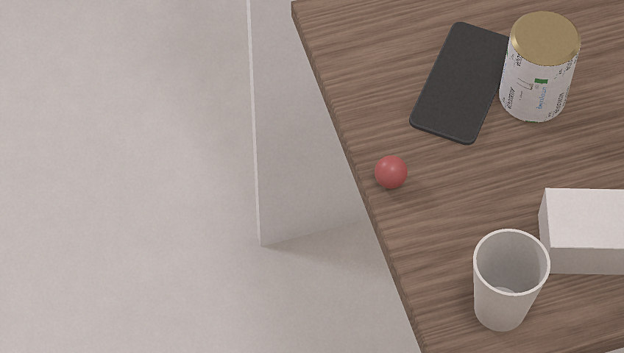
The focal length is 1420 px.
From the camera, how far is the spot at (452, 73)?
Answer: approx. 158 centimetres
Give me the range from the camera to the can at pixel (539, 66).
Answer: approx. 147 centimetres
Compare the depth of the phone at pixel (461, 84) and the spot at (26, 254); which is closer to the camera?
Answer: the phone at pixel (461, 84)
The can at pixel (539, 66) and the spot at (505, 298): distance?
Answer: approx. 27 centimetres
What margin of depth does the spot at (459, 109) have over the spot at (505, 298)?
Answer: approx. 22 centimetres
